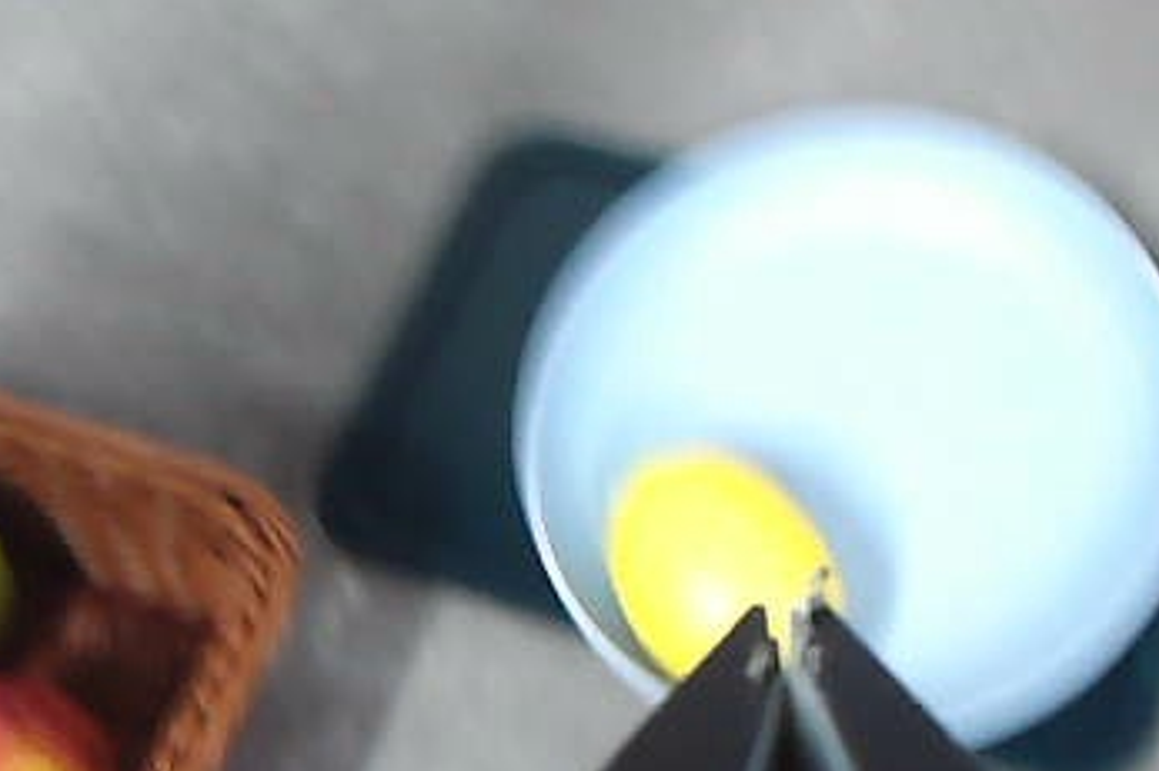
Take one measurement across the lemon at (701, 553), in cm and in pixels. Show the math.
Physical span ≈ 5.6 cm
Endpoints: (615, 591), (804, 508)
Span in the image = √((804 − 615)² + (591 − 508)²) = 206 px
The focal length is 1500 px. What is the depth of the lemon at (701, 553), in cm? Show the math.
Distance from the camera = focal length × physical span ÷ span in the image = 1500 × 5.6 ÷ 206 = 40.8 cm
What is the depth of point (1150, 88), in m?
0.51
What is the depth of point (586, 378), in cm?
45.8
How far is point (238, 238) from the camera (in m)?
0.53
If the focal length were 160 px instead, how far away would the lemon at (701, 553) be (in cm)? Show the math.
Distance from the camera = focal length × physical span ÷ span in the image = 160 × 5.6 ÷ 206 = 4.3 cm
